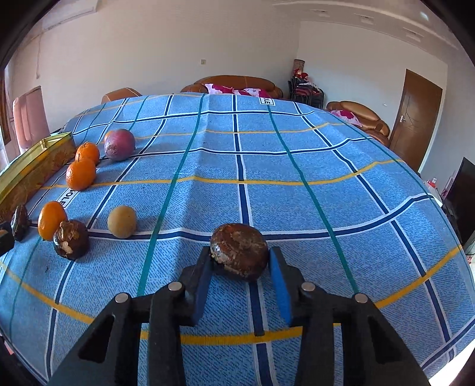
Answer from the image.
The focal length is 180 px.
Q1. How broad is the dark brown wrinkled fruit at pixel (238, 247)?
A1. 3.9cm wide.

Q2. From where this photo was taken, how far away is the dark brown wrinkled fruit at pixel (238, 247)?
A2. The camera is 10.8cm from the dark brown wrinkled fruit at pixel (238, 247).

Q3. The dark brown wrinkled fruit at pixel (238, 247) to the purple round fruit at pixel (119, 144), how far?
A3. Somewhere around 22.1cm.

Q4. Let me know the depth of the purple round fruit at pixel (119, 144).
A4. Around 20.4cm.

